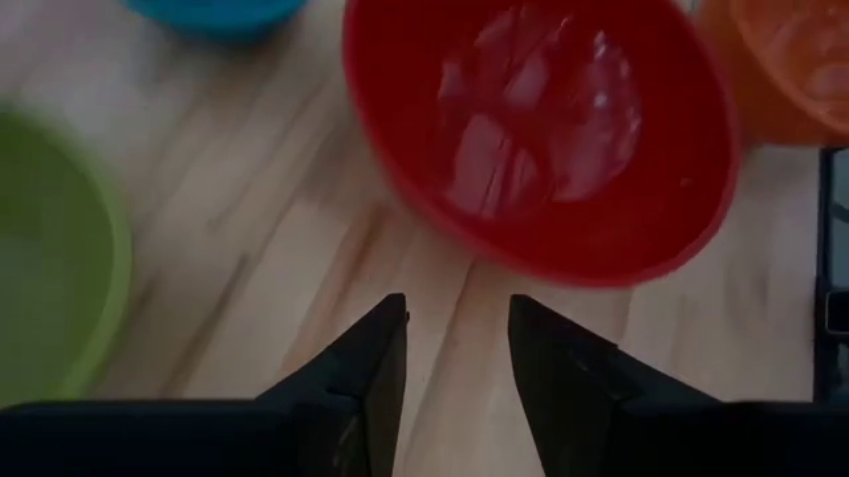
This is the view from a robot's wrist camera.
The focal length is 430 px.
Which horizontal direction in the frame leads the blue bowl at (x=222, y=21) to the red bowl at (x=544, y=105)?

Right

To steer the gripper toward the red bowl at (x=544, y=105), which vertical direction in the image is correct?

Up

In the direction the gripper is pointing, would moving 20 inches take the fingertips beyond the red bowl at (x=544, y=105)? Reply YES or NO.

YES

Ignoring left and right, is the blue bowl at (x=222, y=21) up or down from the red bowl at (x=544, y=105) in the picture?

Up

